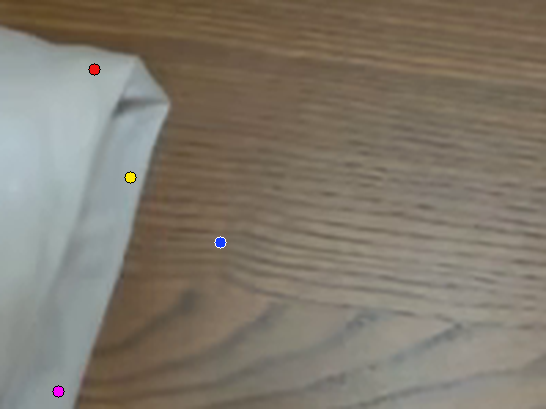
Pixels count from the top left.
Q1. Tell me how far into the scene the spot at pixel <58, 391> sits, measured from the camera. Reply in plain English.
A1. 29.3 cm, roughly.

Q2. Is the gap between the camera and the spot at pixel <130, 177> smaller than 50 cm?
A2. Yes.

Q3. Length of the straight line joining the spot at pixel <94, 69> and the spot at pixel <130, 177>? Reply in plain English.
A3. Just about 4.6 cm.

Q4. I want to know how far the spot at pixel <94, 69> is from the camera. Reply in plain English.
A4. Roughly 27.6 cm.

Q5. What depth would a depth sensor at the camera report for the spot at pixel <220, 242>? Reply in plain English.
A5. 31.6 cm from the camera.

